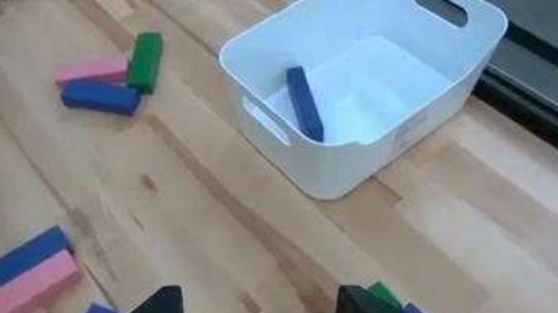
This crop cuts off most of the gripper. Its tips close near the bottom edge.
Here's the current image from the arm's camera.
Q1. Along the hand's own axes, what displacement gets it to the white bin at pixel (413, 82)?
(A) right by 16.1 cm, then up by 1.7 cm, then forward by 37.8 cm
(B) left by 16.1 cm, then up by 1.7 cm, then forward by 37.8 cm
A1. A

